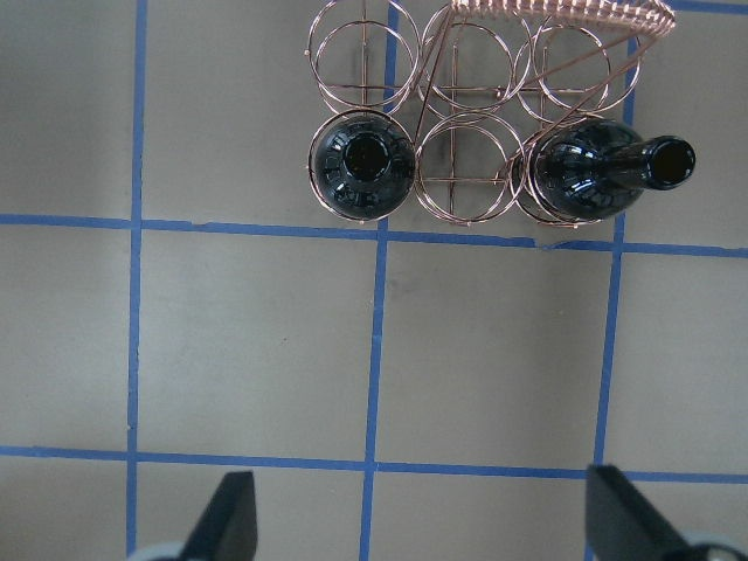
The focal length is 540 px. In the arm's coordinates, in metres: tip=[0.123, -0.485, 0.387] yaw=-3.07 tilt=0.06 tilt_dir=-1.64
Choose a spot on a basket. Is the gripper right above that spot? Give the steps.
Basket: pixel (469, 118)
Where the gripper would land: (387, 326)
Offset right in the picture: about 0.085 m
Offset up in the picture: about 0.204 m
Picture right, in the arm's axes = (cos(yaw), sin(yaw)) = (cos(-3.07), sin(-3.07)) = (-0.997, -0.072)
Picture up, in the arm's axes = (-sin(yaw), cos(yaw)) = (0.072, -0.997)
Move = offset right * picture right + offset up * picture up = 0.085 * (-0.997, -0.072) + 0.204 * (0.072, -0.997) = (-0.070, -0.210) m
New position = tip + move = (0.123, -0.485) + (-0.070, -0.210) = (0.053, -0.695) m
Distance to move = sqrt((-0.070)^2 + (-0.210)^2) = 0.221 m
Lined up (within 0.02 m)? 0.221 >= 0.02, so no
